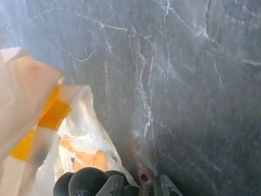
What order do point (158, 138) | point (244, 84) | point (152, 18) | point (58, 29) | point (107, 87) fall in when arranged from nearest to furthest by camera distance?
point (244, 84) < point (152, 18) < point (158, 138) < point (107, 87) < point (58, 29)

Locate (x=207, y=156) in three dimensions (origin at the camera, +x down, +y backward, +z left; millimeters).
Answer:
(18, -113, -24)

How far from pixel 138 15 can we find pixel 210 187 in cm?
5.9

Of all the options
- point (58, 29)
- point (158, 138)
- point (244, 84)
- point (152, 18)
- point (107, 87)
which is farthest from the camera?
point (58, 29)

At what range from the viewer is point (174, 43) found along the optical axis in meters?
0.11

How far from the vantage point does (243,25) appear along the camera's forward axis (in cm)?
8.2

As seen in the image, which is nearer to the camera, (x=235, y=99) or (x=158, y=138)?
(x=235, y=99)

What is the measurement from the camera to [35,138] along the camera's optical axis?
0.14m

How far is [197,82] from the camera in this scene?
104mm

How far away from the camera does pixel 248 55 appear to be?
84 mm

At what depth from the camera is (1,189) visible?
13.1 centimetres

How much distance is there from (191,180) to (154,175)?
0.03m

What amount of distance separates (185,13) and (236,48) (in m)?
0.02

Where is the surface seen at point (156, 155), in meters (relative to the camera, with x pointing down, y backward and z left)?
(0.023, -0.145, -0.010)

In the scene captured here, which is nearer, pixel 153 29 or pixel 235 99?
pixel 235 99

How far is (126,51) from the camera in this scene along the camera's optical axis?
0.448ft

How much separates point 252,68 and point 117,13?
6.1 cm

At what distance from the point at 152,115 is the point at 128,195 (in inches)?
1.62

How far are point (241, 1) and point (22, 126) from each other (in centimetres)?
8.7

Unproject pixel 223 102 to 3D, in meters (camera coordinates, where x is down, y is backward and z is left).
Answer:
(0.001, -0.097, -0.024)

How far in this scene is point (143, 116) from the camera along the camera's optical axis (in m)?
0.14

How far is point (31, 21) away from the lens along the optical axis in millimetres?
232

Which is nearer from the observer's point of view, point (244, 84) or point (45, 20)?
point (244, 84)
